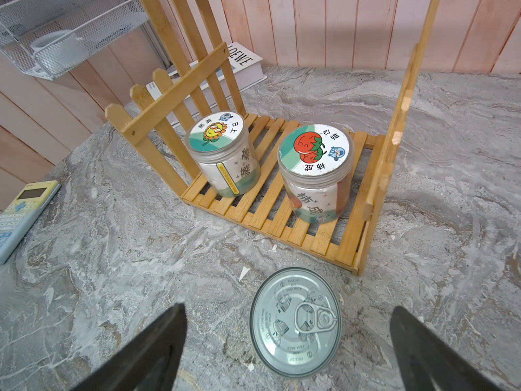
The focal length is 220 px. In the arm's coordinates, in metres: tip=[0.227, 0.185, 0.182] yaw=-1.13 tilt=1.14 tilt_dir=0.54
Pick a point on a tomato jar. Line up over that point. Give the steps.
Tomato jar: at (316, 152)
Spot straight below the gripper: (311, 343)
Error right in the picture ≈ 0.017 m
Error up in the picture ≈ 0.160 m
Picture right, in the arm's axes = (cos(yaw), sin(yaw)) = (cos(-1.13), sin(-1.13)) = (0.427, -0.904)
Picture up, in the arm's axes = (-sin(yaw), cos(yaw)) = (0.904, 0.427)
Move = error right × picture right + error up × picture up = 0.017 × (0.427, -0.904) + 0.160 × (0.904, 0.427) = (0.152, 0.053) m
Goal = tip + move = (0.227, 0.185) + (0.152, 0.053) = (0.379, 0.238) m
Distance to move = √(0.152² + 0.053²) = 0.161 m
Lined up before moving (within 0.02 m)? 0.161 ≥ 0.02, so no
